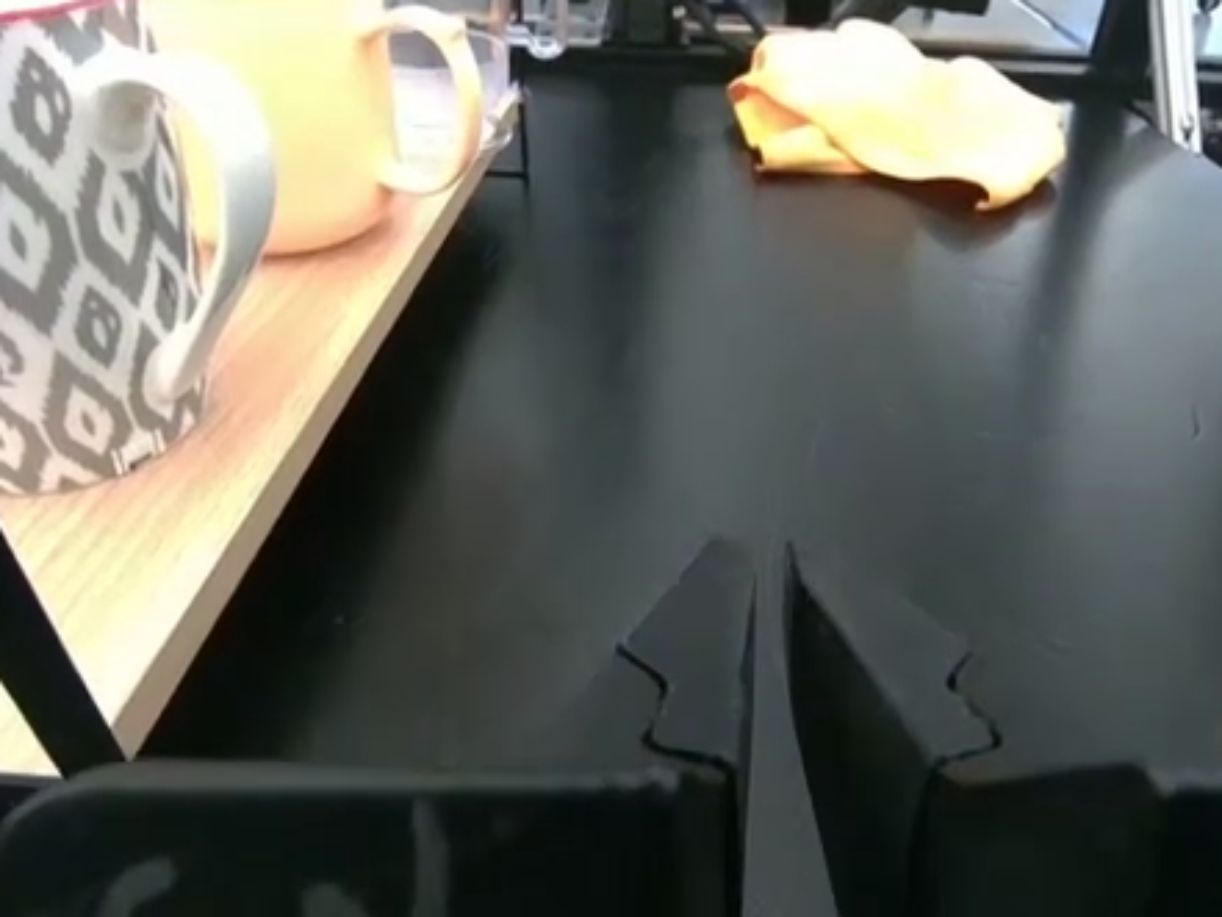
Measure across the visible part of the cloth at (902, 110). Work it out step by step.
True size ≈ 20.6 cm
Endpoints: (733, 81), (1063, 139)
Size in pixels = sqrt((1063 - 733)^2 + (139 - 81)^2) = 335 px
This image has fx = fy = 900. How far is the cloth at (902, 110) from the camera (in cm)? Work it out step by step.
Distance = focal length * true size / size in pixels = 900 * 20.6 / 335 = 55.3 cm
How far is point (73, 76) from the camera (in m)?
0.146
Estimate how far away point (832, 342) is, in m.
0.376
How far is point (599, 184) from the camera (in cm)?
50.5
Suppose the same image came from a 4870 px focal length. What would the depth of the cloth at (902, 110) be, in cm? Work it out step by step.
Distance = focal length * true size / size in pixels = 4870 * 20.6 / 335 = 299.5 cm
